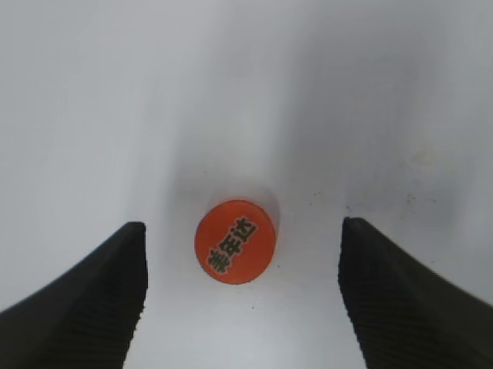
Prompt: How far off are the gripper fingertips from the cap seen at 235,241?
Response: Approximately 1.9 cm

